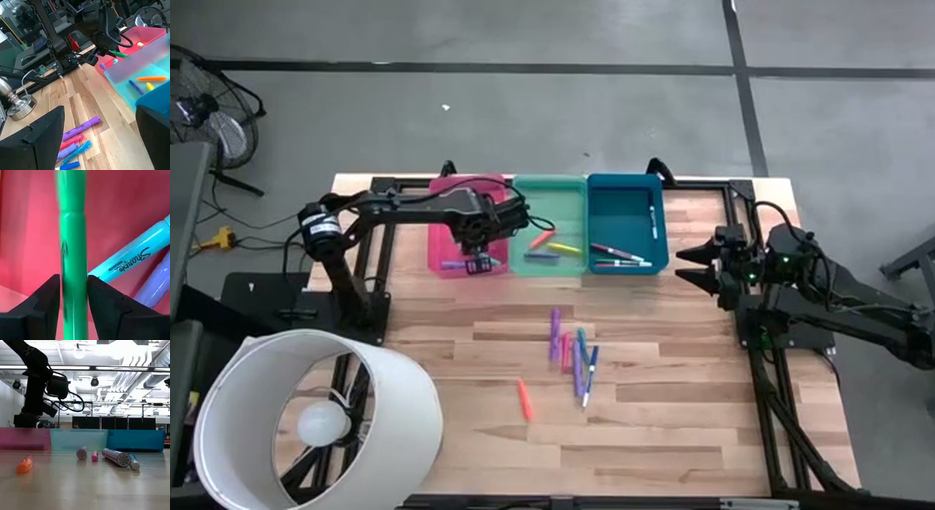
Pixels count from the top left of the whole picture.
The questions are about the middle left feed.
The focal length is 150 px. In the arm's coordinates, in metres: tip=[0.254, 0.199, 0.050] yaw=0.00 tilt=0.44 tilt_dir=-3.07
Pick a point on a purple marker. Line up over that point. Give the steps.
Purple marker: at (167, 278)
Going straight down, the gripper lands at: (76, 283)
Error right in the picture ≈ 0.062 m
Error up in the picture ≈ -0.003 m
Picture right, in the arm's axes = (cos(yaw), sin(yaw)) = (cos(0.00), sin(0.00)) = (1.000, 0.000)
Picture up, in the arm's axes = (-sin(yaw), cos(yaw)) = (0.000, 1.000)
Move = error right × picture right + error up × picture up = 0.062 × (1.000, 0.000) + (-0.003) × (0.000, 1.000) = (0.062, -0.003) m
Target = tip + move = (0.254, 0.199) + (0.062, -0.003) = (0.316, 0.196) m
Distance to move = √(0.062² + (-0.003)²) = 0.062 m
Lined up to begin with (within 0.02 m)? 0.062 ≥ 0.02, so no
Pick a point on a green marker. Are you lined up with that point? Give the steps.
Green marker: at (72, 241)
Going straight down, the gripper lands at: (76, 283)
Error right in the picture ≈ 0.000 m
Error up in the picture ≈ 0.033 m
Picture right, in the arm's axes = (cos(yaw), sin(yaw)) = (cos(0.00), sin(0.00)) = (1.000, 0.000)
Picture up, in the arm's axes = (-sin(yaw), cos(yaw)) = (0.000, 1.000)
Move = error right × picture right + error up × picture up = 0.000 × (1.000, 0.000) + 0.033 × (0.000, 1.000) = (0.000, 0.033) m
Target = tip + move = (0.254, 0.199) + (0.000, 0.033) = (0.254, 0.232) m
Distance to move = √(0.000² + 0.033²) = 0.033 m
Lined up (within 0.02 m)? 0.033 ≥ 0.02, so no
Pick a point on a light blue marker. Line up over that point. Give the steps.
Light blue marker: at (151, 250)
Going straight down, the gripper lands at: (76, 283)
Error right in the picture ≈ 0.045 m
Error up in the picture ≈ 0.021 m
Picture right, in the arm's axes = (cos(yaw), sin(yaw)) = (cos(0.00), sin(0.00)) = (1.000, 0.000)
Picture up, in the arm's axes = (-sin(yaw), cos(yaw)) = (0.000, 1.000)
Move = error right × picture right + error up × picture up = 0.045 × (1.000, 0.000) + 0.021 × (0.000, 1.000) = (0.045, 0.021) m
Target = tip + move = (0.254, 0.199) + (0.045, 0.021) = (0.299, 0.220) m
Distance to move = √(0.045² + 0.021²) = 0.050 m
Lined up to begin with (within 0.02 m)? 0.050 ≥ 0.02, so no
